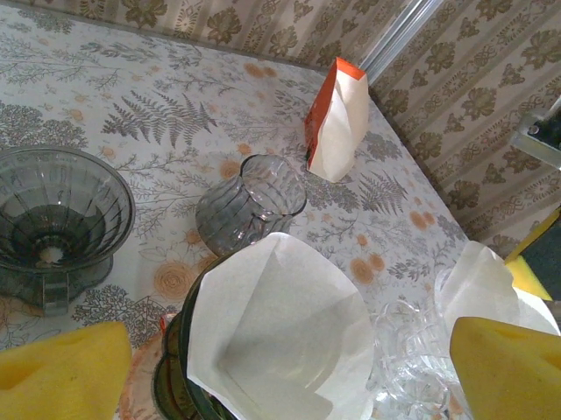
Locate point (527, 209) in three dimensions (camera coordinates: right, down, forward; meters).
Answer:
(0.479, -0.002, 0.664)

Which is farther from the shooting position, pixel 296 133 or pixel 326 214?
pixel 296 133

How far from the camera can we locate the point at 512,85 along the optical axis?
65.8cm

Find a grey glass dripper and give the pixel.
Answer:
[53,219]

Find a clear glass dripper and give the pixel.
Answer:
(412,363)

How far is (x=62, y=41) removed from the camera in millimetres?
428

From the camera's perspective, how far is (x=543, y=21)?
0.612 meters

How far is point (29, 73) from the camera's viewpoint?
378 millimetres

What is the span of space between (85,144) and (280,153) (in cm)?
26.6

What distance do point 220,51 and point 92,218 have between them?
0.436 metres

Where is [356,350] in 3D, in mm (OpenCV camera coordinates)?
(40, 76, 185)

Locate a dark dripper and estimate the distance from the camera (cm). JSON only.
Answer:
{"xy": [171, 376], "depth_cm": 20.7}

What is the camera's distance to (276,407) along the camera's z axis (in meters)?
0.173

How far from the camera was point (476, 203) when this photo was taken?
73.6cm

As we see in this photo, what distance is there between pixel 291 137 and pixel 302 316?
0.406 m

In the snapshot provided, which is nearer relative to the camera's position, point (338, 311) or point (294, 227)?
point (338, 311)

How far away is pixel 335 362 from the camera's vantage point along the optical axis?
186 millimetres

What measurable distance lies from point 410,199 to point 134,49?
0.537 m

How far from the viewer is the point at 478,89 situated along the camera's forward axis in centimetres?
70.7

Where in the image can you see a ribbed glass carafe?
(250, 206)
